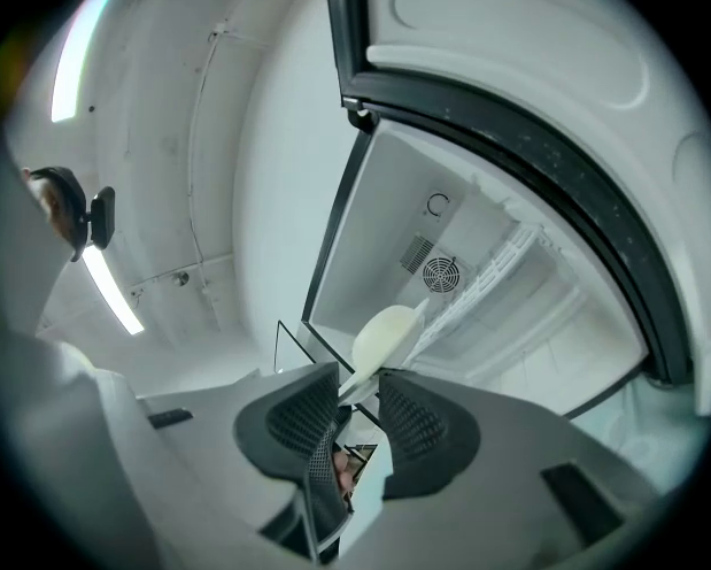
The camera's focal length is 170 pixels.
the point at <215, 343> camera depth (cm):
249.3
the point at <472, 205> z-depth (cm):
26.8
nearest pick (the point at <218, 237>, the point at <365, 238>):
point at <365, 238>
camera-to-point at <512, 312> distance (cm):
28.9
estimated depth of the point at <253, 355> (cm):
265.9
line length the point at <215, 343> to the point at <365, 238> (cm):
350.0
